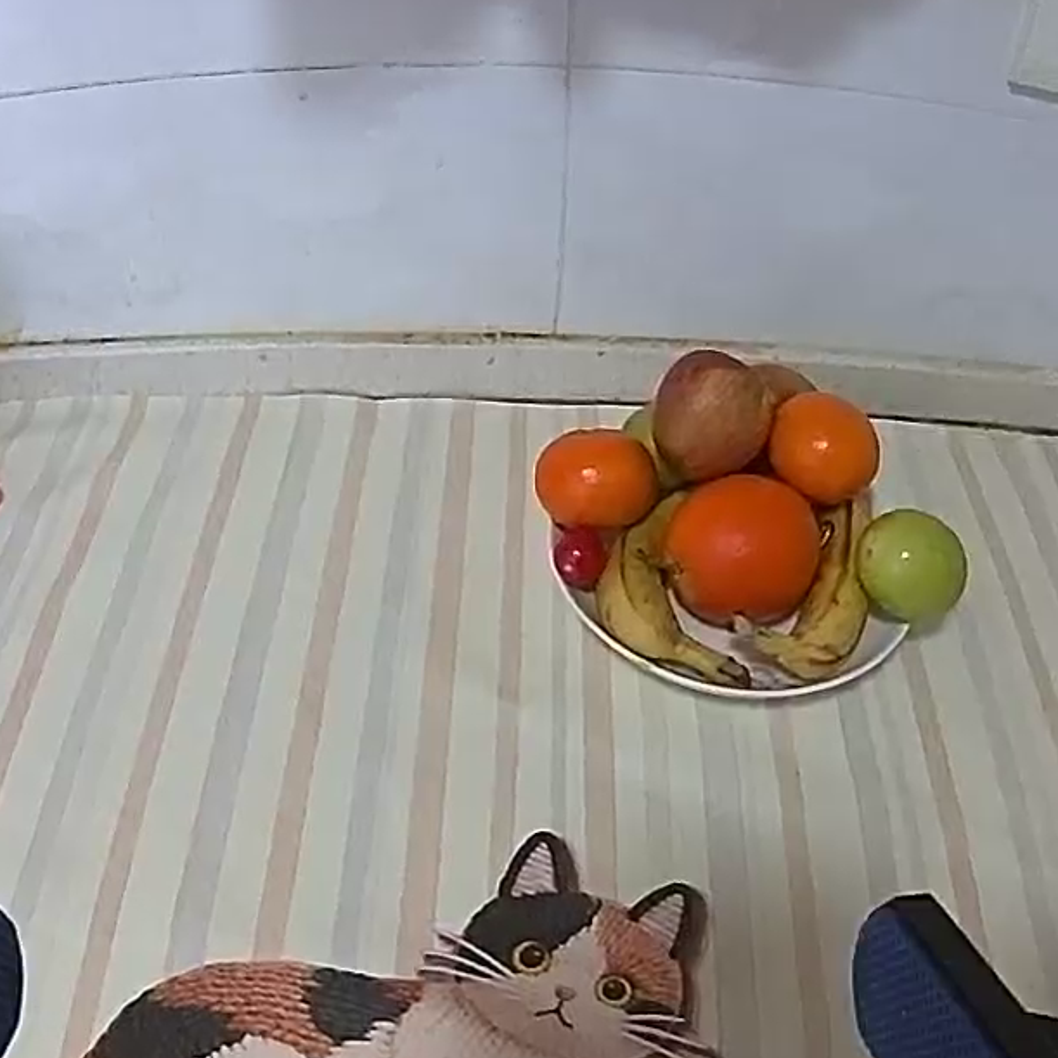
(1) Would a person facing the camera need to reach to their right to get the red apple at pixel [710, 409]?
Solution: no
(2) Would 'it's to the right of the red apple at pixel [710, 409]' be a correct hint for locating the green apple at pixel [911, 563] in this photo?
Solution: yes
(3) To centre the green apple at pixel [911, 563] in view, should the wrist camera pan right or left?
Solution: right
